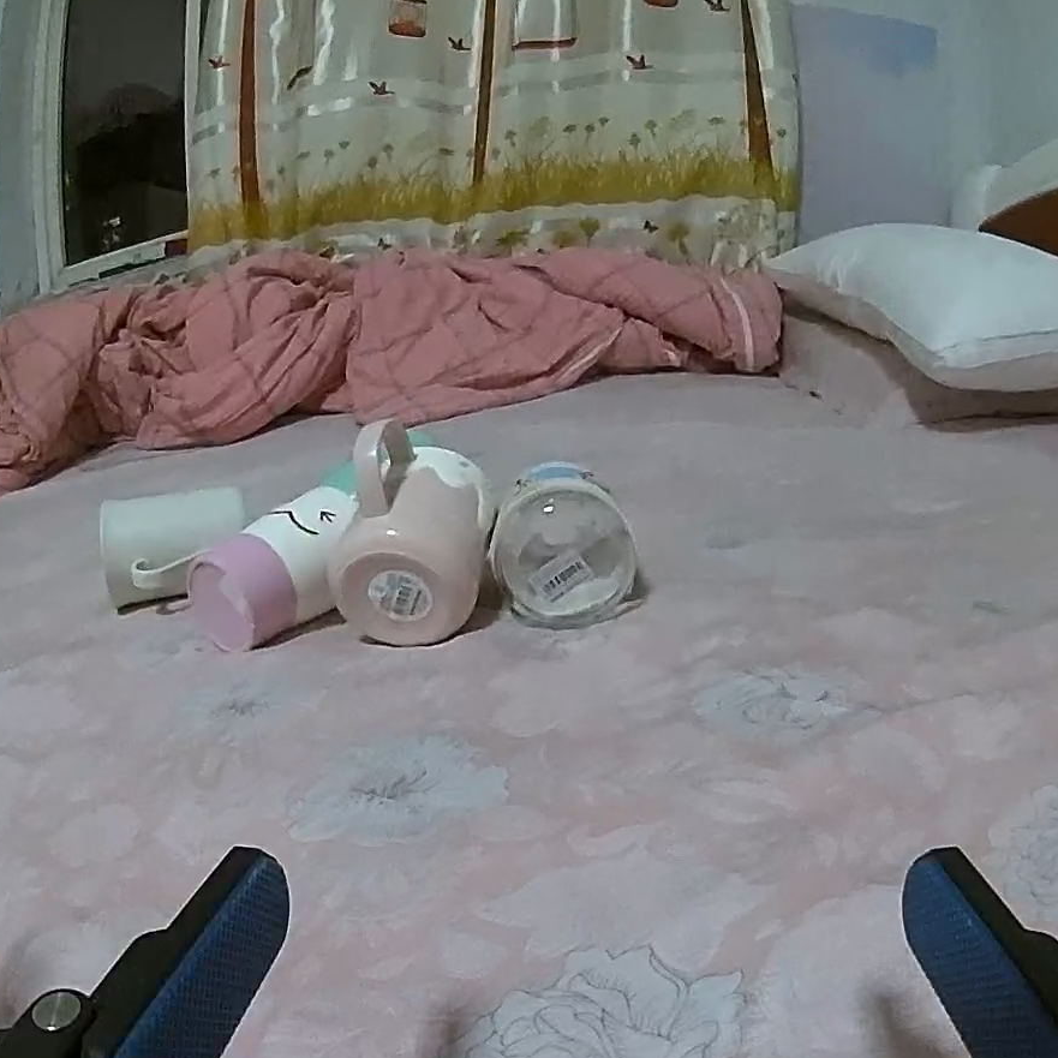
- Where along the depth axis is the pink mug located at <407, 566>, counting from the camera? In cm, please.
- 37.4 cm
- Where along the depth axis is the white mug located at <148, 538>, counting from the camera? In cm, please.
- 44.8 cm
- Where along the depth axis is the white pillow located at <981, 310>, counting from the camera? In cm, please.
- 73.2 cm
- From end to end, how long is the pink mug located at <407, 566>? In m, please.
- 0.117 m
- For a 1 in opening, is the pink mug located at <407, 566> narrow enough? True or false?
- False
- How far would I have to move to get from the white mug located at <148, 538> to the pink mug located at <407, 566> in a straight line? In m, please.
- 0.232 m
